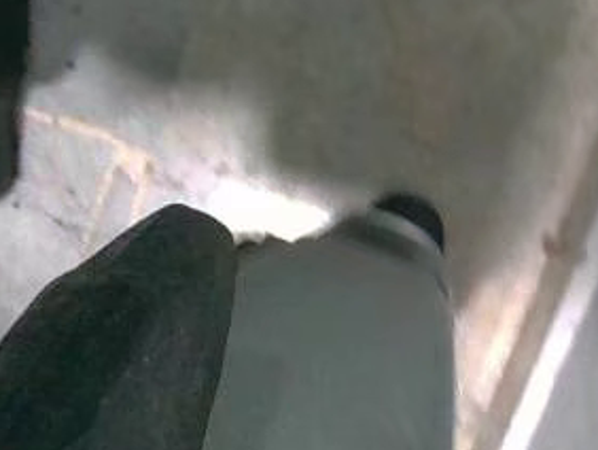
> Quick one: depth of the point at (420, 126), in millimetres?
606 mm
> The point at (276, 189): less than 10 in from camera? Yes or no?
no
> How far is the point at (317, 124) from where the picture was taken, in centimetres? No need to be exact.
62 cm
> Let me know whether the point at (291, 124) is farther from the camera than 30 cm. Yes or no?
yes
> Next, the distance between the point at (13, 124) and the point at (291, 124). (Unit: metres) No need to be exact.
0.20 m
